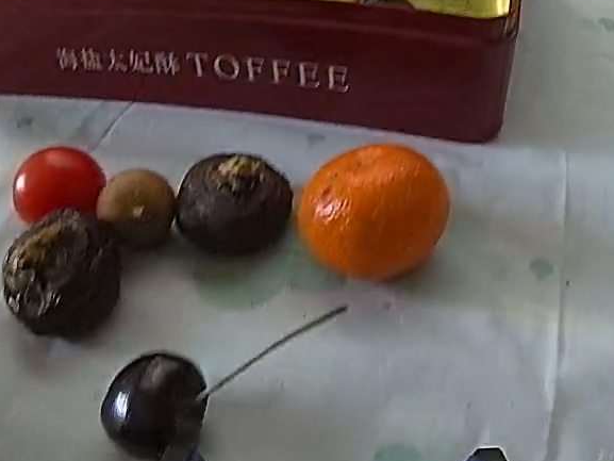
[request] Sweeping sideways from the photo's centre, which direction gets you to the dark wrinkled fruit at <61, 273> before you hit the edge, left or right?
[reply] Left.
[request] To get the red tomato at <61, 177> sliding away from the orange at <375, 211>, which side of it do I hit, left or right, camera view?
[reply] Right.
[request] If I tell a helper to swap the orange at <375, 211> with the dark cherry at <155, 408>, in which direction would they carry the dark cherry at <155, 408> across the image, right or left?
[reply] Right.
